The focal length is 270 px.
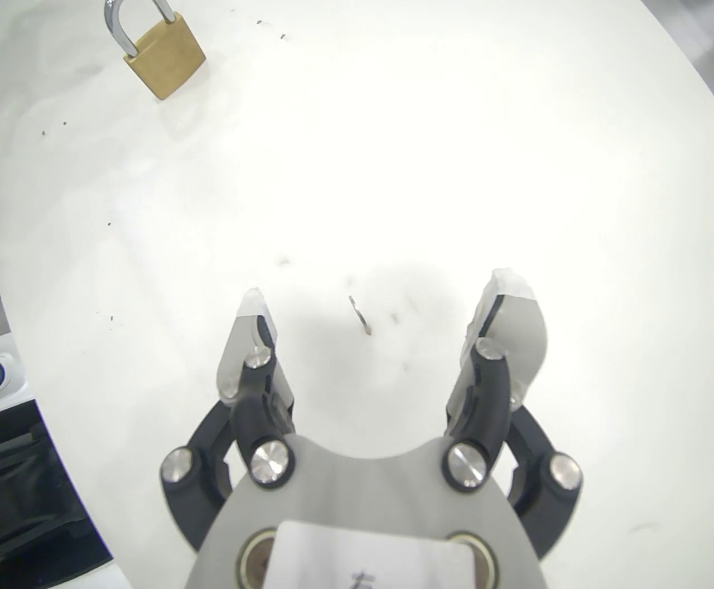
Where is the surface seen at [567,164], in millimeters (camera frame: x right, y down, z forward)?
(136, -69, 164)

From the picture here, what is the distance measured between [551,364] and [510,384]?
0.102m

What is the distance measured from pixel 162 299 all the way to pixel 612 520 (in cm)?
29.6

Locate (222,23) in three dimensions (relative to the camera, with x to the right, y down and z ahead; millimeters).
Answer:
(-90, -176, 180)

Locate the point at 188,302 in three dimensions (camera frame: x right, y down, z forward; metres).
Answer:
(-0.093, 0.015, 0.152)

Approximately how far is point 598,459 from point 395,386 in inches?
5.05

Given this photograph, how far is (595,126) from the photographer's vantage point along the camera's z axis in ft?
0.553

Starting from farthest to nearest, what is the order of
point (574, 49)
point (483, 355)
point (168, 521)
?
point (574, 49) > point (168, 521) > point (483, 355)

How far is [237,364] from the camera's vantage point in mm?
88

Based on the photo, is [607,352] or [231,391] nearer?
[231,391]

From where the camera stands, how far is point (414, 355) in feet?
0.483

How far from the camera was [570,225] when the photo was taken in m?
0.158

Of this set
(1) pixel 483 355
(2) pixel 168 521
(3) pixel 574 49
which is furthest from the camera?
(3) pixel 574 49

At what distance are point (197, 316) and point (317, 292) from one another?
0.070 metres

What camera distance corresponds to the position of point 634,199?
0.162m

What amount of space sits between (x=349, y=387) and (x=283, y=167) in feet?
0.439

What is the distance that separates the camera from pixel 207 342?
0.149m

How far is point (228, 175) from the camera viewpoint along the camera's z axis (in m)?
0.162

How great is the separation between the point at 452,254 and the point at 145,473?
0.703 feet

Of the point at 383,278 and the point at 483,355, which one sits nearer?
the point at 483,355

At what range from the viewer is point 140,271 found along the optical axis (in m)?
0.155

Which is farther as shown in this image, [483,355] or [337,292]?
[337,292]

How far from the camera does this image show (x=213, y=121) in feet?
0.551
